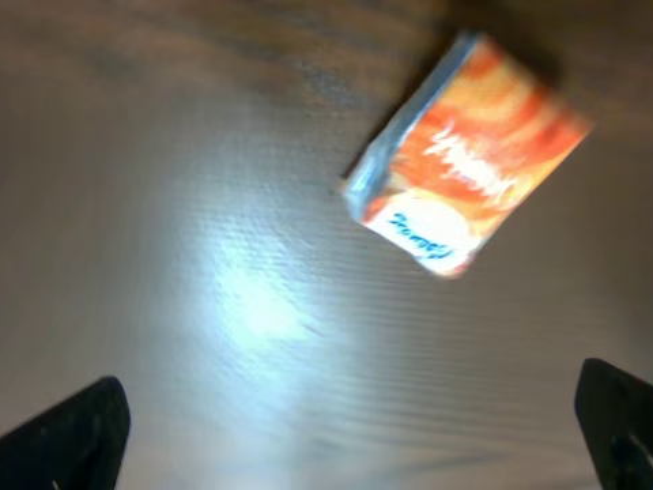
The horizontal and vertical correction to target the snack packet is 4.7 centimeters right and 4.4 centimeters up.
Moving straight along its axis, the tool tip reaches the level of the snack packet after 7.7 centimeters.
